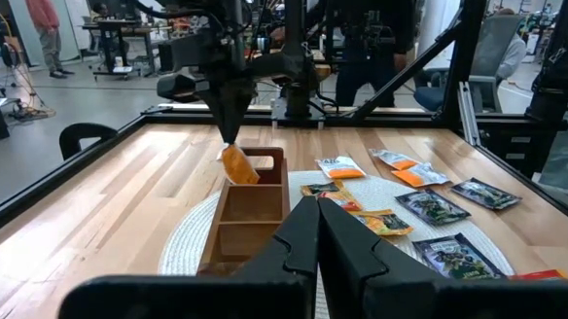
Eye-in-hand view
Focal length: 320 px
Looking at this photo, is the point at (10,185) or the point at (108,217) farther from where the picture was taken?
The point at (10,185).
How much is the distance from the point at (469,34) to the point at (108,217), in cm?
73.6 cm.
I'm wondering how far the point at (8,118) is from the point at (183,97). In cm, please.
375.6 cm.
